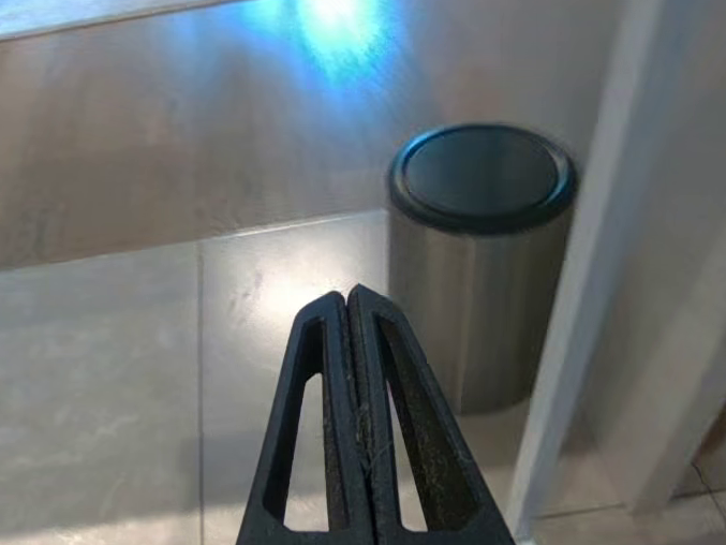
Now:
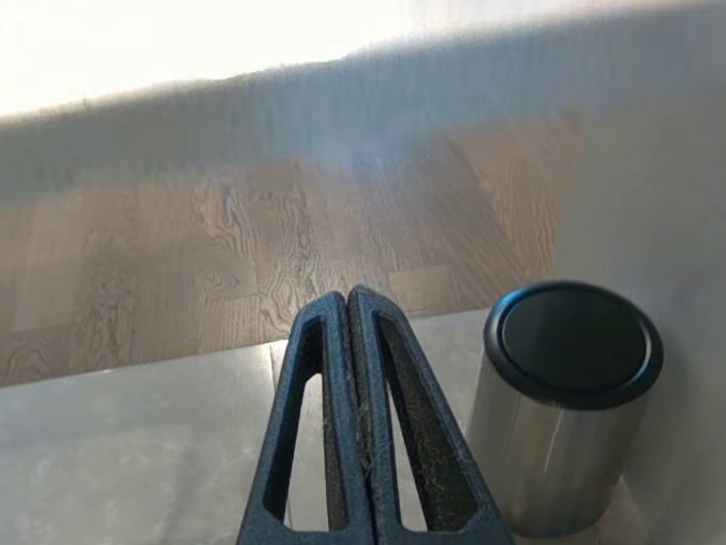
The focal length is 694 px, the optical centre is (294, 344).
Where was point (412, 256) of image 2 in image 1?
[354, 159]
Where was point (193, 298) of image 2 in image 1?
[125, 201]
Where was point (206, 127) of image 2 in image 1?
out of view
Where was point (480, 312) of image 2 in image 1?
hidden
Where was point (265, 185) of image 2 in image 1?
[212, 99]
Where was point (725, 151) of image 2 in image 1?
out of view
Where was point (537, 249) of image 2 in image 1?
hidden
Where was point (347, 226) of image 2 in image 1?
[291, 133]
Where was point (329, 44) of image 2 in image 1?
out of view
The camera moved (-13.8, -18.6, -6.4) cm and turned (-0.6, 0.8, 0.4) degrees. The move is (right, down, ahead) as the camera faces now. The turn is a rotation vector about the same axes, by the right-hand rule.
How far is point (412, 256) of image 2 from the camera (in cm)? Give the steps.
Match in image 1: (354, 159)
Lens distortion: small
Without the rotation = (354, 159) rotated by (0.6, -0.8, -0.4) degrees = (343, 151)
Shift in y = 151 - 256 = -105 px
Pixels from centre = 151 - 344 = -193 px
Depth = (focal length * move down - pixels from centre * move ahead) / shift = (694 * (-18.6) - (-193) * (-6.4)) / (-105) = (-12908.4 - 1235.2) / (-105) = -14143.6 / (-105) = 134.7 cm
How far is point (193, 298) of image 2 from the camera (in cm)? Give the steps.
Match in image 1: (125, 201)
Lens distortion: small
Without the rotation = (125, 201) rotated by (0.6, -0.8, -0.4) degrees = (113, 194)
Shift in y = 194 - 298 = -104 px
Pixels from centre = 194 - 344 = -150 px
Depth = (focal length * move down - pixels from centre * move ahead) / shift = (694 * (-18.6) - (-150) * (-6.4)) / (-104) = (-12908.4 - 960) / (-104) = -13868.4 / (-104) = 133.3 cm
